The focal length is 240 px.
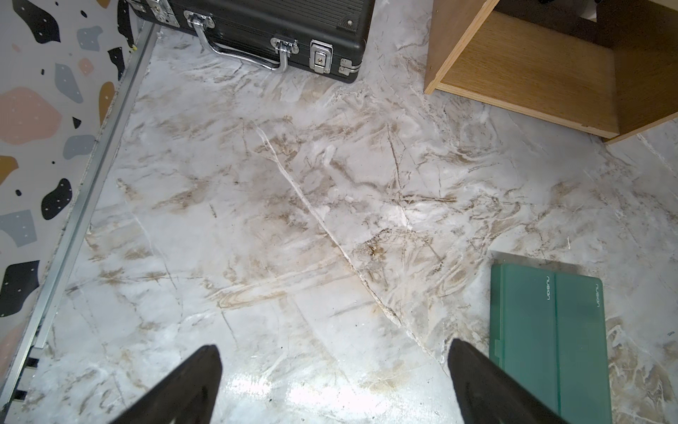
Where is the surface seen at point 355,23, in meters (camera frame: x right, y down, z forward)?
(0.024, -0.218, 0.281)

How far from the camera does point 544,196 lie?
13.70 inches

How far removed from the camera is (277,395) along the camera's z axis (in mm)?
260

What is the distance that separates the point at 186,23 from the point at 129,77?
96mm

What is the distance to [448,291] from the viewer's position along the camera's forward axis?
0.304 metres

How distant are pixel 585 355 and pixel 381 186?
0.310 meters

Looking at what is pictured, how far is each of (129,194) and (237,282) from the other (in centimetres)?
15.9

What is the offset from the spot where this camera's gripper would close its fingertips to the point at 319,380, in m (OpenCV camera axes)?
(-0.017, 0.118, 0.173)

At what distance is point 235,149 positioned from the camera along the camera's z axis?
0.988 feet

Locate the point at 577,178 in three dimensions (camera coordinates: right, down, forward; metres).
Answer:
(0.368, -0.059, 0.361)

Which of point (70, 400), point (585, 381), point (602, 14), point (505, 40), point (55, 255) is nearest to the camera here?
point (70, 400)

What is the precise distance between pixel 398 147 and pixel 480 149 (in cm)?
12.6

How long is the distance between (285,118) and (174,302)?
0.245 m

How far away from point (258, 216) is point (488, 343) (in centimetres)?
32.3

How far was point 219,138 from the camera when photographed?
0.987 feet

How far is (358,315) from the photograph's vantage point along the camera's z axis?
0.286 meters

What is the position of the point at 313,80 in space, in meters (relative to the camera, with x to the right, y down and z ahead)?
(-0.030, -0.182, 0.332)

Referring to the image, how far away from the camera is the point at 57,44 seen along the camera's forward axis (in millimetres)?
255

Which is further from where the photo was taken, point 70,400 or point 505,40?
point 505,40

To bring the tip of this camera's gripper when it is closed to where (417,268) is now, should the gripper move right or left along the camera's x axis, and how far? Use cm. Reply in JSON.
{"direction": "right", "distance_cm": 10.6}

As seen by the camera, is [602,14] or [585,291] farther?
[602,14]

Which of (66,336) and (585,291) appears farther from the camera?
(585,291)

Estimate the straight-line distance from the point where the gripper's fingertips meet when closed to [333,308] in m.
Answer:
0.194

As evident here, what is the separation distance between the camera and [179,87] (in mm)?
305

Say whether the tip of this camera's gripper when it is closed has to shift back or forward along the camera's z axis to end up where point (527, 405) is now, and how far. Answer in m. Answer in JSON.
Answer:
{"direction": "back", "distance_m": 0.033}

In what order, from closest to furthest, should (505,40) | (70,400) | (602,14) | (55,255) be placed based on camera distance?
1. (70,400)
2. (55,255)
3. (505,40)
4. (602,14)

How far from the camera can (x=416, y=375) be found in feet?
0.923
